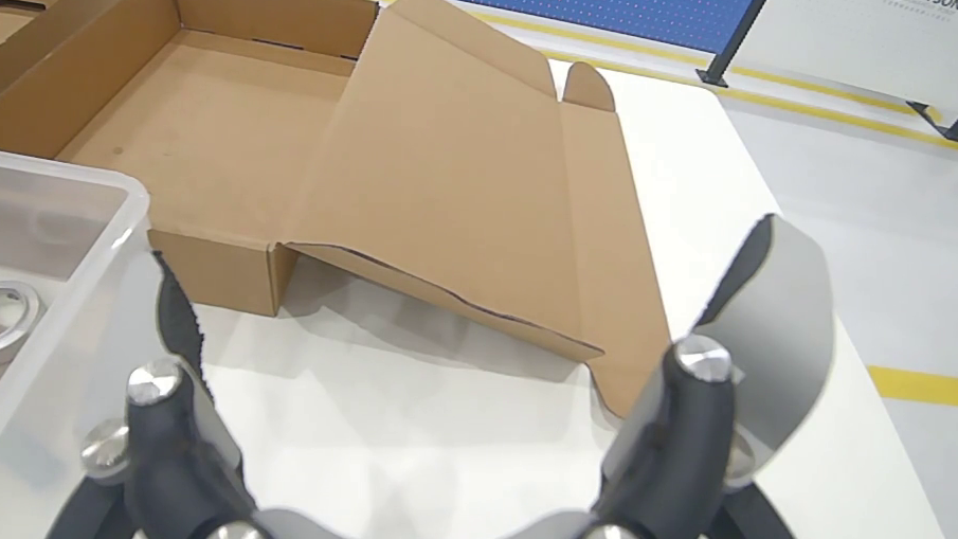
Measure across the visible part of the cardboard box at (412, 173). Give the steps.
Real span ≈ 48.0 cm
Opposite edges: (29, 72), (645, 235)
Span in pixels = sqrt((645 - 29)^2 + (235 - 72)^2) = 637 px
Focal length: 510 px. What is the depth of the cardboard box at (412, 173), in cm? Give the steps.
Distance from the camera = focal length * real span / span in pixels = 510 * 48.0 / 637 = 38.4 cm
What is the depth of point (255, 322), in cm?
31.0
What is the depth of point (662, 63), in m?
2.436
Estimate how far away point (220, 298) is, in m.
0.308
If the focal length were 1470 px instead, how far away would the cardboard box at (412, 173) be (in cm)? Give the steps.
Distance from the camera = focal length * real span / span in pixels = 1470 * 48.0 / 637 = 110.8 cm
